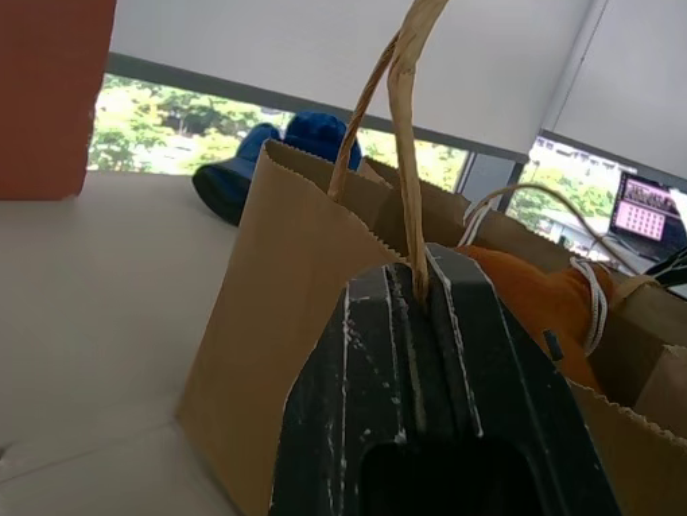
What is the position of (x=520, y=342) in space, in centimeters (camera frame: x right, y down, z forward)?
(2.2, 1.1, 6.7)

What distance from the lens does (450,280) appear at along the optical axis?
0.07m

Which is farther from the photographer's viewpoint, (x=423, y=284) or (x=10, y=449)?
(x=10, y=449)

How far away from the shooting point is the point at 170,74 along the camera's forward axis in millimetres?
734

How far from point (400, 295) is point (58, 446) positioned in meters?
0.20

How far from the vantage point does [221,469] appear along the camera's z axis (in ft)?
0.71

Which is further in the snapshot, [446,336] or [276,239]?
[276,239]

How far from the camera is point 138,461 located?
22.2cm

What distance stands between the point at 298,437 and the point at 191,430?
193 millimetres

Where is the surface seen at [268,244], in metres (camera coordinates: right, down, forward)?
(-0.026, -0.005, 0.188)

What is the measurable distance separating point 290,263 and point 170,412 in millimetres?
121

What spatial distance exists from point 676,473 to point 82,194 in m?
0.51

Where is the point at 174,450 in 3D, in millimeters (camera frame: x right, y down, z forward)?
(-72, 82, 231)

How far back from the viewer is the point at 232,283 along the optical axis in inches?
8.26

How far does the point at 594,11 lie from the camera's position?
1.08m

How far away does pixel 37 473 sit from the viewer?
0.675ft

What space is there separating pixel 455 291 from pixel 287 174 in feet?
0.38

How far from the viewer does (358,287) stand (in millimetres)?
76

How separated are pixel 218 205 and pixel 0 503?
0.36 meters

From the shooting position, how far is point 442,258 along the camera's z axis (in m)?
0.08
